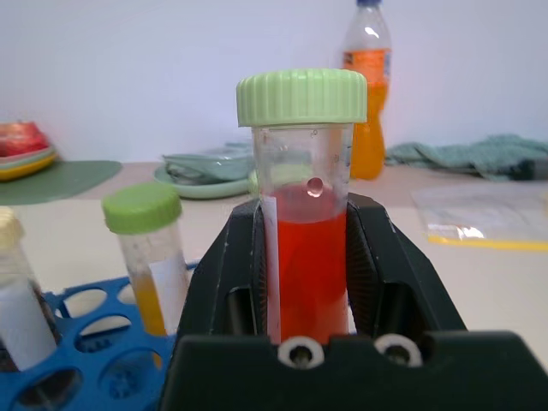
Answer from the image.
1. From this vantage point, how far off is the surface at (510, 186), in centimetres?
42.7 cm
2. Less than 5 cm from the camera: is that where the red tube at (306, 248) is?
no
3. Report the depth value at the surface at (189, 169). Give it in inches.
18.5 in
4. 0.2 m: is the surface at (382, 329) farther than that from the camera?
no
